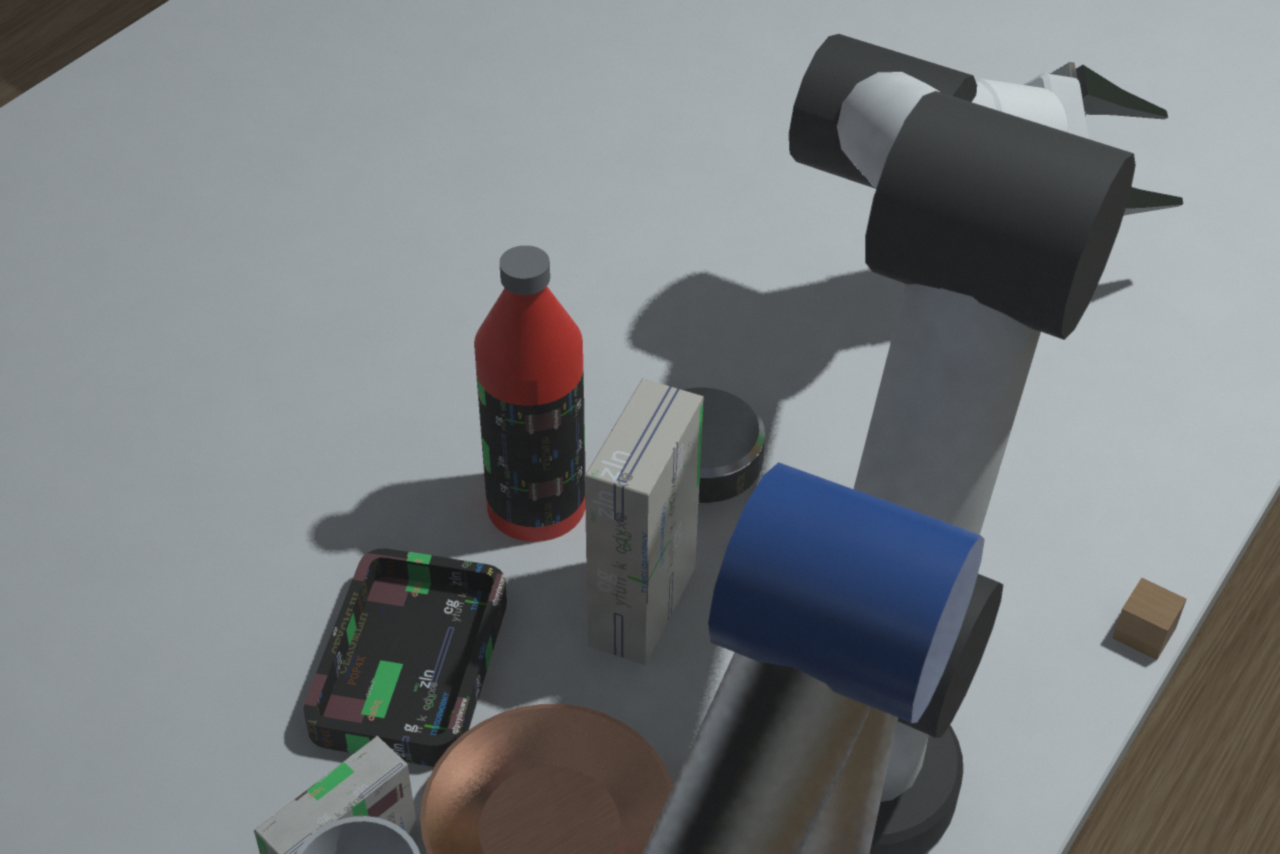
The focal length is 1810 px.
Input: Could you work out the distance between the cube @ <1149, 618> and the bottle @ <531, 404>?
1) 843 mm
2) 1744 mm
3) 407 mm
4) 197 mm
Output: 3
Input: Are the camera and the cube @ <1149, 618> separated by more than 800 mm?
1) No
2) Yes
Output: 2
Input: Is the gap between the camera and the surface at <1215, 498> smaller than 2000 mm?
1) Yes
2) No
Output: 1
Input: Find the depth of the bottle @ <531, 404>.
1) 1995 mm
2) 1113 mm
3) 621 mm
4) 346 mm
Output: 2
Input: Can you tell how far the box @ <642, 519> is from the camera?
1) 1845 mm
2) 1037 mm
Output: 2
Input: is the camera less than 2000 mm away from the tray @ <407, 655>
1) Yes
2) No
Output: 1
Input: What's the range from the camera to the surface at <367, 328>?
1) 637 mm
2) 2861 mm
3) 1350 mm
Output: 3
